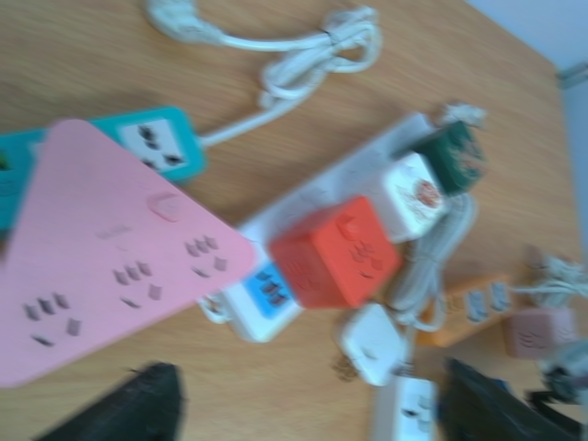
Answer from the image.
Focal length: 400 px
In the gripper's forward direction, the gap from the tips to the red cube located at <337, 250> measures 16.1 centimetres.
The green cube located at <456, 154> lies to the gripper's right.
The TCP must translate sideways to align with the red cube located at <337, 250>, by 1.6 centimetres to the right.
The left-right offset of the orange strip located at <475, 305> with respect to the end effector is 17.8 centimetres to the right.
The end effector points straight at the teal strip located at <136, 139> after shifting 11.3 centimetres to the left and 2.0 centimetres up.
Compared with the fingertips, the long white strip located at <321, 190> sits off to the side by 0.7 centimetres to the right.
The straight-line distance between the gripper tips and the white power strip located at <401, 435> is 29.5 centimetres.
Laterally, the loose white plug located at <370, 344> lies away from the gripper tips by 5.3 centimetres to the right.
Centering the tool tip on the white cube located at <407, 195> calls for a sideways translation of 7.3 centimetres to the right.
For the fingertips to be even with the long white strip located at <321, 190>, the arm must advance 25.1 centimetres.
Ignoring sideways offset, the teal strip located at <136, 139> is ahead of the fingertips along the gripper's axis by 18.5 centimetres.
